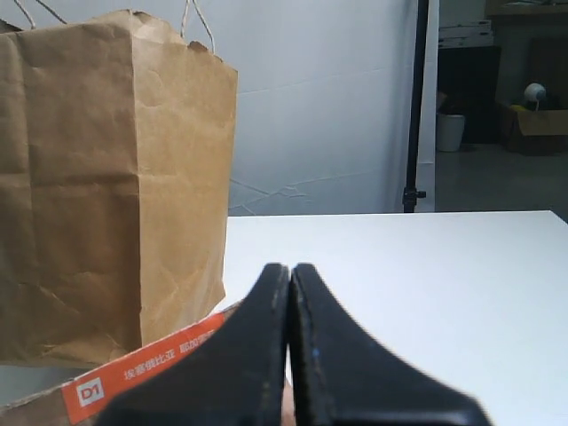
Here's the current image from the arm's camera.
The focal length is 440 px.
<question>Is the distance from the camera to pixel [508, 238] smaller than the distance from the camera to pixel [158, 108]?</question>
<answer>nope</answer>
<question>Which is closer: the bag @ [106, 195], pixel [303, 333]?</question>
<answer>pixel [303, 333]</answer>
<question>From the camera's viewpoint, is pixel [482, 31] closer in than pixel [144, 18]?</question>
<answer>nope</answer>
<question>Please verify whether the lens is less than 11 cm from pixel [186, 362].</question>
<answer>yep</answer>
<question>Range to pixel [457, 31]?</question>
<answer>about 381.8 cm</answer>
